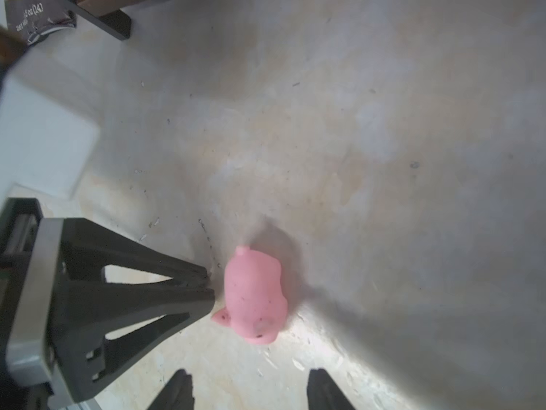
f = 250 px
Query: How wide must the gripper open to fit around the pink pig? A rough figure will do. Reply in plain English.
Result: I'd say 3 cm.
Query: I want to know how far the pink pig is from the camera. A rough figure will do. Reply in plain English.
Result: Maybe 12 cm.
